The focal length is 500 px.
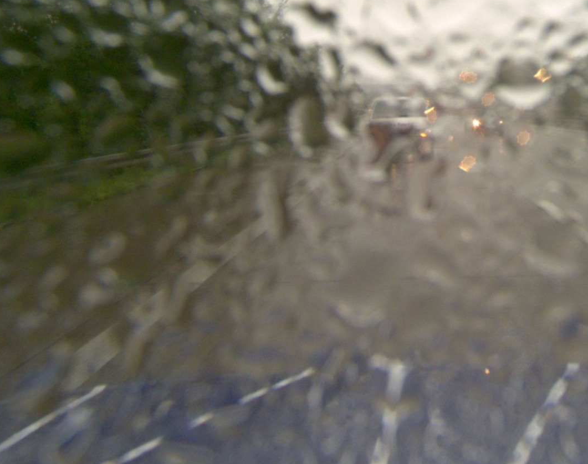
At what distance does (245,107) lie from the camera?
3095 cm

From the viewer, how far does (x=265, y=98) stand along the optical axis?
36.7 m

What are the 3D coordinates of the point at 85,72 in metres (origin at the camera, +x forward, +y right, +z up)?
(17.39, -6.58, 5.22)

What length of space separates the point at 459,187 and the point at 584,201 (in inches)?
99.6

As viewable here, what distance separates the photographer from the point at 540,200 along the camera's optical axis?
7.59m

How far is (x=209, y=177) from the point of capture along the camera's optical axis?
15.1m

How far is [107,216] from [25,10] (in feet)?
25.7

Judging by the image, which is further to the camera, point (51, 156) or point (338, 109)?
point (338, 109)

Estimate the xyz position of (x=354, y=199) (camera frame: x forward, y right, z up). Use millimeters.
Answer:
(9301, 1138, 575)

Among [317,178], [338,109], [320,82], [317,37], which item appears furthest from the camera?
[338,109]

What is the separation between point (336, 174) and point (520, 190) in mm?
5452

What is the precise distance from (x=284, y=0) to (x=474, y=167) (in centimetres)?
3303

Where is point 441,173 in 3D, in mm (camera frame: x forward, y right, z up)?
(11404, 3470, 1286)

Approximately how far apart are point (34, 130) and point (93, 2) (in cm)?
445

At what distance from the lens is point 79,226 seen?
9330 mm

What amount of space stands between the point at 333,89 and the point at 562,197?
61.0 metres

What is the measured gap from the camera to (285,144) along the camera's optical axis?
2327 cm

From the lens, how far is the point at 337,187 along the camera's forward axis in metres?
10.8

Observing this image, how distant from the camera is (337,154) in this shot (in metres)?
18.5

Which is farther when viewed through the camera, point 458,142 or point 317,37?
point 317,37

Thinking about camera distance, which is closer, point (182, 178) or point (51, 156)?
point (182, 178)

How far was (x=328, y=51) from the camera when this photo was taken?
49316 millimetres

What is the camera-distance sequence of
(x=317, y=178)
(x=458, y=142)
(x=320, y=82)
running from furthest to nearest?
1. (x=320, y=82)
2. (x=458, y=142)
3. (x=317, y=178)
